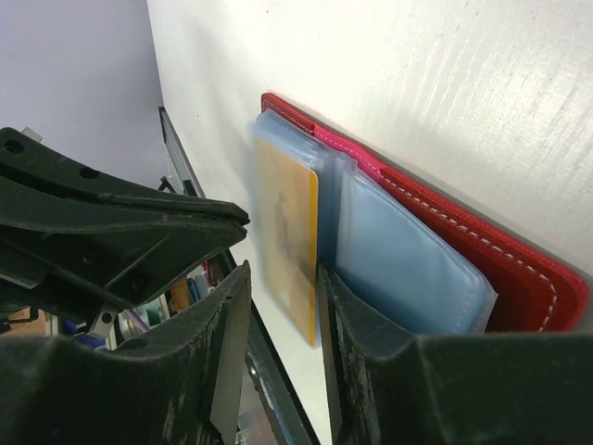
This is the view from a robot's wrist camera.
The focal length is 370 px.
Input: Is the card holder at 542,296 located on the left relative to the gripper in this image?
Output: no
